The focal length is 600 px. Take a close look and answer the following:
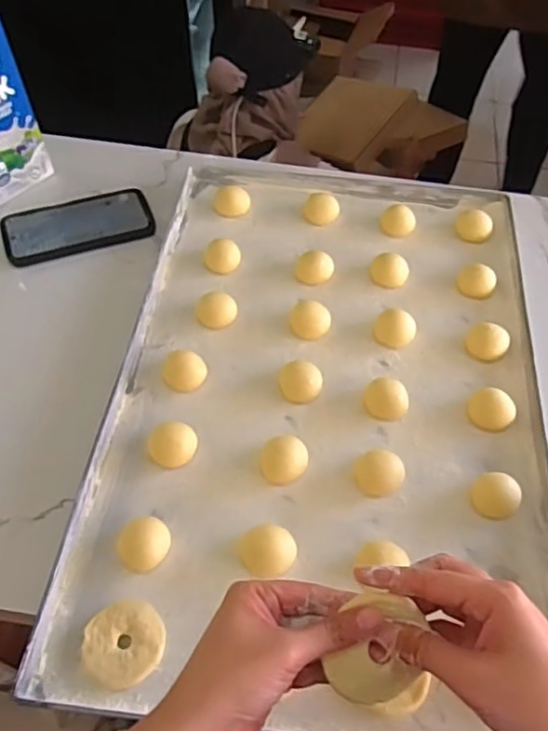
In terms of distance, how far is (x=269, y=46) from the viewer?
1194mm

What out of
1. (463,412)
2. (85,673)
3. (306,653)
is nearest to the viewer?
(306,653)

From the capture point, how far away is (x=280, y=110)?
117.5 centimetres

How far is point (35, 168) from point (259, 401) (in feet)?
1.39

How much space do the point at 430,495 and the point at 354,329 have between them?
0.20m

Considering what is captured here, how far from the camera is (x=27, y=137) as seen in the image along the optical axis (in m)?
0.72

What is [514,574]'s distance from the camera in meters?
0.49

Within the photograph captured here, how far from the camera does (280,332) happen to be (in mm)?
637

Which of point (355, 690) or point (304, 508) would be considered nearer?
point (355, 690)

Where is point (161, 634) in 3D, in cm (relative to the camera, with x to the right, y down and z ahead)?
(-8.6, 20.5, 46.1)

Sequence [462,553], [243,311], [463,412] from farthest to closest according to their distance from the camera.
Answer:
[243,311], [463,412], [462,553]

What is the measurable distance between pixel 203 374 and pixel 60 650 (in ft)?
0.86

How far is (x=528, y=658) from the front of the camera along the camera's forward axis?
291 mm

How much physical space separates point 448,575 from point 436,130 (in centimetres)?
141.4

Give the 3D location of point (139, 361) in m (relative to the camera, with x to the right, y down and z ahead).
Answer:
(-0.136, -0.004, 0.615)

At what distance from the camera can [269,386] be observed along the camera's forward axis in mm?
598

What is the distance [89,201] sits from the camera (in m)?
0.74

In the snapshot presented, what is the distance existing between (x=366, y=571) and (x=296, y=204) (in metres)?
0.51

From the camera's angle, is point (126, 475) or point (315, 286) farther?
point (315, 286)

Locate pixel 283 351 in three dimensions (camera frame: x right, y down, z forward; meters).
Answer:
(0.010, -0.014, 0.624)

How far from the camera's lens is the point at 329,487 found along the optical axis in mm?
542

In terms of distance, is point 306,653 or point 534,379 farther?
point 534,379

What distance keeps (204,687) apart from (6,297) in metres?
0.51
